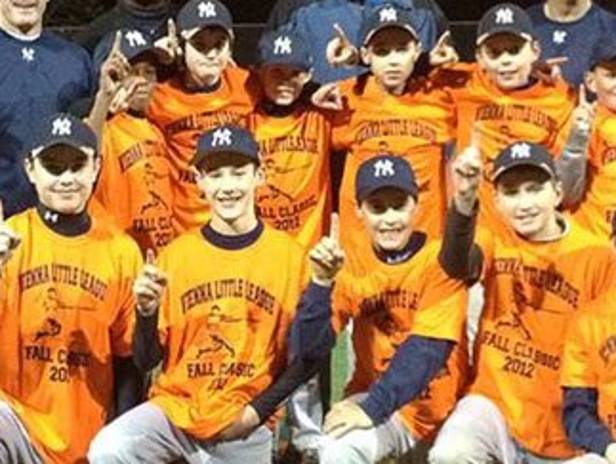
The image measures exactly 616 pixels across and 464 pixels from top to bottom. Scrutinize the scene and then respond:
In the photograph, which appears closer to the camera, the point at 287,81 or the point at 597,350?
the point at 597,350

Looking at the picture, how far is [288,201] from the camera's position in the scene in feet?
18.7

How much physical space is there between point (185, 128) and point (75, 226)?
2.87 feet

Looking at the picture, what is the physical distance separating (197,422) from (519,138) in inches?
67.3

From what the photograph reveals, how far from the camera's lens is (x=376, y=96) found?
18.8ft

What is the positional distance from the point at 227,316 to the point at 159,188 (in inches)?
33.5

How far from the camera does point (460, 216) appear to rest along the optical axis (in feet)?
15.4

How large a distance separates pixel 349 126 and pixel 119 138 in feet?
3.00

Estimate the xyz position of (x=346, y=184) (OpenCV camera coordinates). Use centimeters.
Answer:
(15, -19, 567)

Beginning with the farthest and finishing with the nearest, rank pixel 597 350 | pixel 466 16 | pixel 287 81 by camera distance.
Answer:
pixel 466 16
pixel 287 81
pixel 597 350

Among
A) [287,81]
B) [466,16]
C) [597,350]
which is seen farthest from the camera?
[466,16]

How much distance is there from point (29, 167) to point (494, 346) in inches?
67.6

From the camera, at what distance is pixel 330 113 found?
5.77 meters

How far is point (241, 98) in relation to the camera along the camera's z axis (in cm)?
578

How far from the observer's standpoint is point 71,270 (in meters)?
4.94

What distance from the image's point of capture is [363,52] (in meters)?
5.63

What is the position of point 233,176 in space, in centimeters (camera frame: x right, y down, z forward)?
(-26, -19, 498)

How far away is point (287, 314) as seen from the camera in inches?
200

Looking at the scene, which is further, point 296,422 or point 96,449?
point 296,422

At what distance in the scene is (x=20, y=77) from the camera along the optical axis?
5.30 metres

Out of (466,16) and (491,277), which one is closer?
(491,277)

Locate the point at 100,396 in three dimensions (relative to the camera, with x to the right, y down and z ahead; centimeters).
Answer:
(-73, 57, 504)

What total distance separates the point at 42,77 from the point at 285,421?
1.87m
